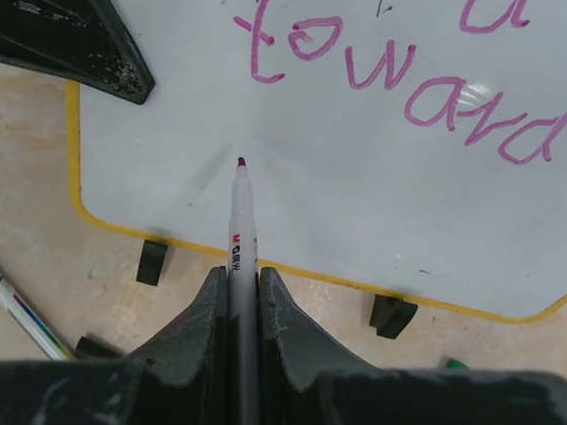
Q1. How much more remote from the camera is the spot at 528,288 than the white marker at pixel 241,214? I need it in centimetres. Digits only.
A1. 11

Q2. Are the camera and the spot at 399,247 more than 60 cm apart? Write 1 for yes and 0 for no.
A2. 0

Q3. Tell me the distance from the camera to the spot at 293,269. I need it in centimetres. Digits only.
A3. 26

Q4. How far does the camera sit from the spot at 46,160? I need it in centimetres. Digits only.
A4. 26

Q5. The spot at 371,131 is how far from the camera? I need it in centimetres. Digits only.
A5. 19

